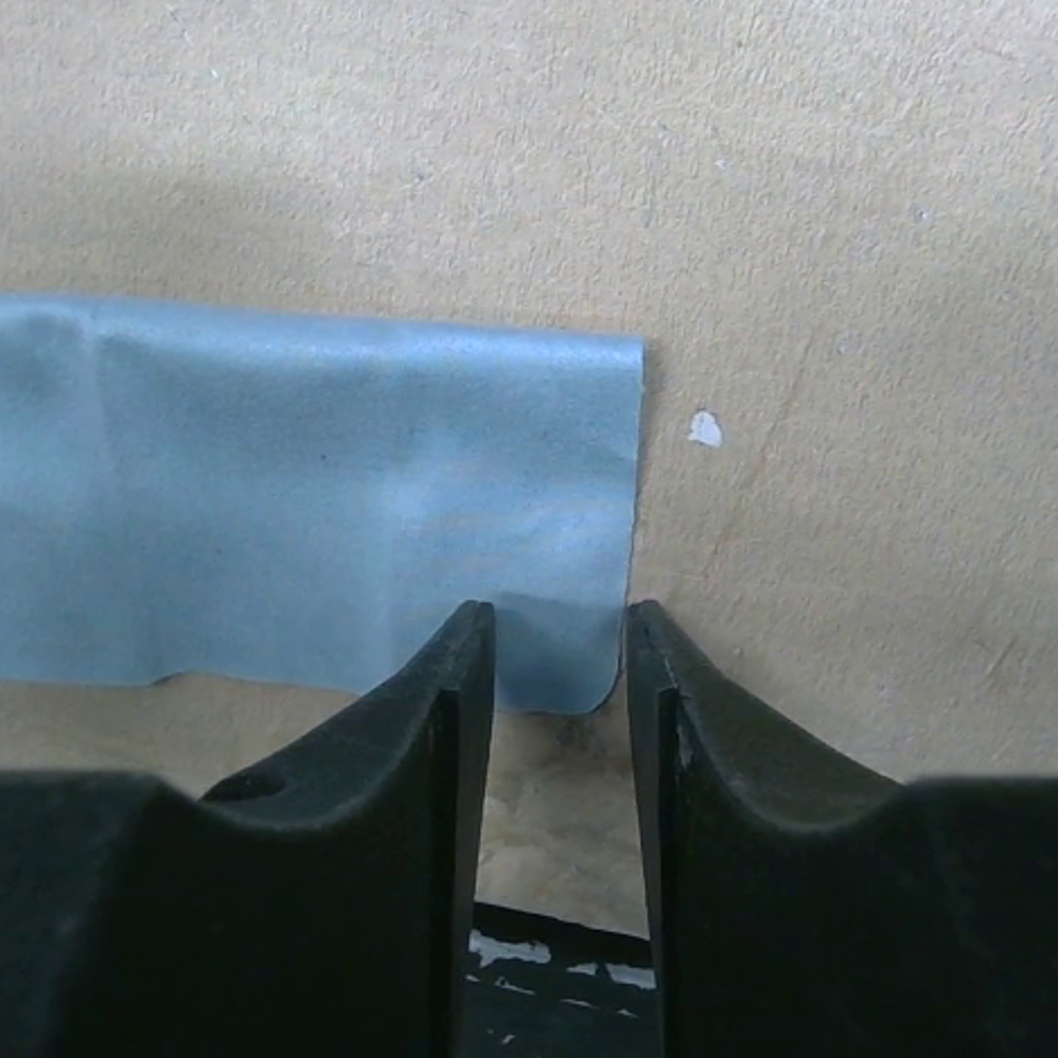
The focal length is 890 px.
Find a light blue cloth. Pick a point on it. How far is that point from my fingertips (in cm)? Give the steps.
Where the fingertips would meet: at (561, 622), depth ≈ 15.0 cm
Light blue cloth: at (228, 492), depth ≈ 15.3 cm
Ahead = object depth − fingertip depth = 15.3 − 15.0 = 0.3 cm
Right of the fingertips ≈ -5.7 cm
Down from the fingertips ≈ -2.2 cm
Distance = √(ahead² + right² + down²) = √(0.3² + (-5.7)² + (-2.2)²) = 6.1 cm
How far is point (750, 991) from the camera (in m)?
0.06
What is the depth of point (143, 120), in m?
0.14
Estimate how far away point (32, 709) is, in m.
0.17
